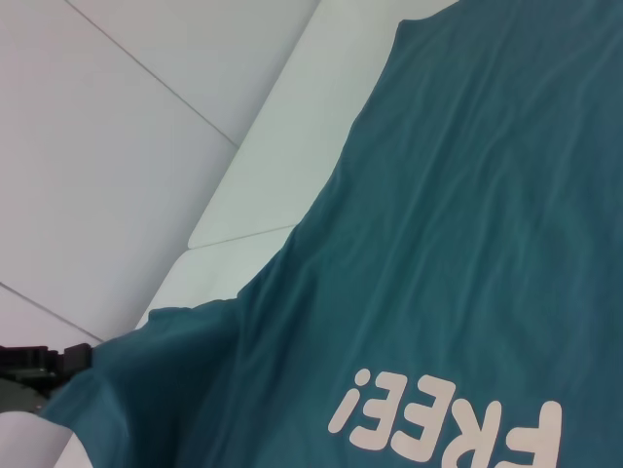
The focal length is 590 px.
the surface at (112, 296) range from camera: 34.8 inches.
range to the surface at (527, 351): 13.6 inches.
the surface at (482, 348) range from camera: 14.6 inches.
the surface at (346, 292) observed depth: 20.2 inches.
sensor-to-surface at (107, 252) distance: 34.6 inches.
the surface at (278, 355) observed depth: 20.5 inches.
